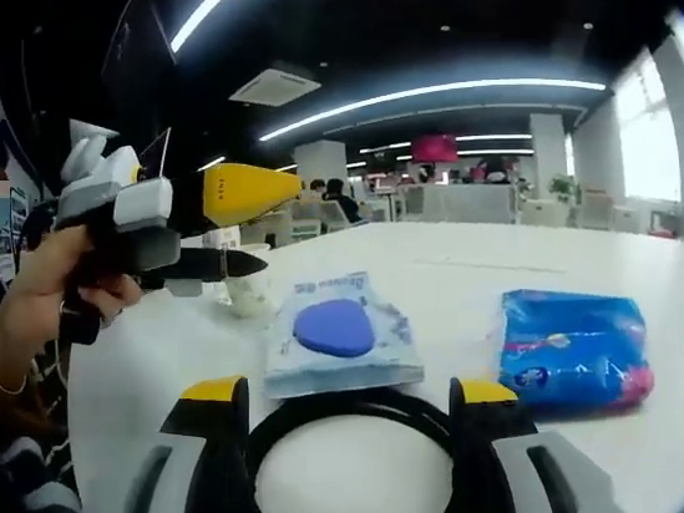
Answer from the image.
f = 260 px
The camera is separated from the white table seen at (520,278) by 1.1 ft.
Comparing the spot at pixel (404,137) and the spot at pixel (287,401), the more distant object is the spot at pixel (404,137).
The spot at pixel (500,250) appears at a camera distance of 1.7 ft.
